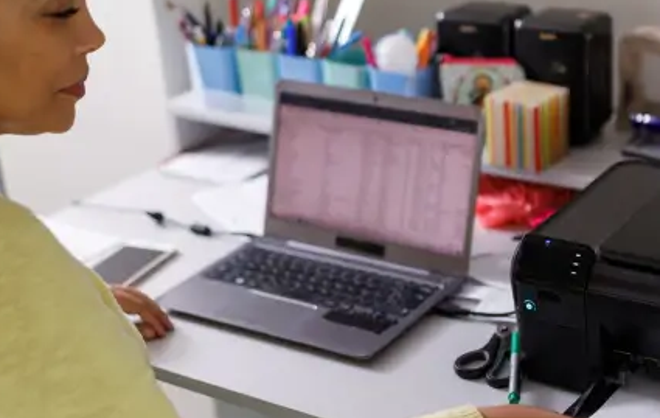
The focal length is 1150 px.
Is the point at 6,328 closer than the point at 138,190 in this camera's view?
Yes

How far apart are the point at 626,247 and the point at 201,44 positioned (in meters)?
1.01

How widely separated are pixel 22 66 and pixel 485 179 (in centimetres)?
97

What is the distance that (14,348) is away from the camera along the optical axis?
2.74 ft

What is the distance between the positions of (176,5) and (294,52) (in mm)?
251

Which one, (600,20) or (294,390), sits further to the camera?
(600,20)

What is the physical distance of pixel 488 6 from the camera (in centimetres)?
181

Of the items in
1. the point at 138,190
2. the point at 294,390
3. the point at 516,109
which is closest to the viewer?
the point at 294,390

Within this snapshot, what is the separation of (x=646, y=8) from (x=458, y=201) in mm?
608

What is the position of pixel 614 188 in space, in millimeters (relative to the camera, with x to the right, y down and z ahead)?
(336, -25, 1339)

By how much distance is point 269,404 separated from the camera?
1257mm

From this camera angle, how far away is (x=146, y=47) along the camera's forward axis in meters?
2.01

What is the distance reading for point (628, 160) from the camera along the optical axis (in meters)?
1.47

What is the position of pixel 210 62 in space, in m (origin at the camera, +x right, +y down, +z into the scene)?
(-0.20, -0.24, 1.96)

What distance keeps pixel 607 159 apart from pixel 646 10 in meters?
0.31

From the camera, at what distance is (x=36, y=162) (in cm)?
231

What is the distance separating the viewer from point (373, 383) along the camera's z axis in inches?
50.1

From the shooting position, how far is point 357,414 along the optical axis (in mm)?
1212

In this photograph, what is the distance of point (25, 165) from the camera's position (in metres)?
2.33

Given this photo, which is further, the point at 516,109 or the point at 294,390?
the point at 516,109

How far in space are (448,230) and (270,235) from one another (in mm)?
288

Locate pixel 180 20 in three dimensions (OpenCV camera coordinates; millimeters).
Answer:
(-250, -317, 1989)

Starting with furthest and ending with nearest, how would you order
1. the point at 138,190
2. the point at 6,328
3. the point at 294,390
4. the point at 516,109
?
the point at 138,190 > the point at 516,109 > the point at 294,390 > the point at 6,328
